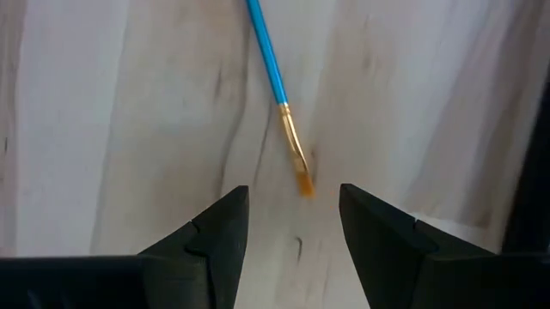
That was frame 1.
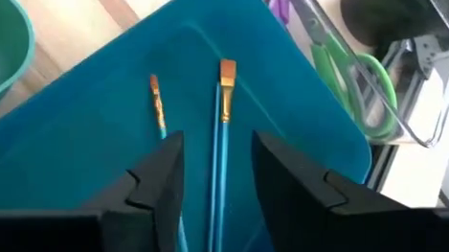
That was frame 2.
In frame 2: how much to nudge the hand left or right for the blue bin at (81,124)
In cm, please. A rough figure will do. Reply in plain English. For the blue bin at (81,124): 9 cm left.
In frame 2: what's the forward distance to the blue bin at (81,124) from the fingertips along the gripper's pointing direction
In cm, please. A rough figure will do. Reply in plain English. Approximately 9 cm.
